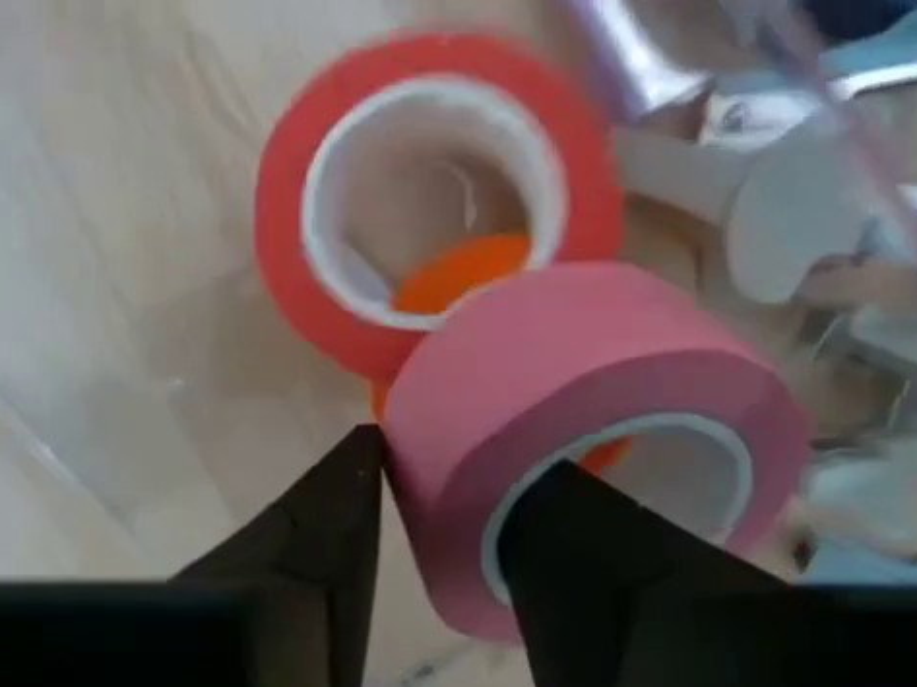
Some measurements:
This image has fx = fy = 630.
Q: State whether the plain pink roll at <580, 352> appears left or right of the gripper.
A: right
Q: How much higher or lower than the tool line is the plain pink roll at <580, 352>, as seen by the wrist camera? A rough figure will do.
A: up: 27 mm
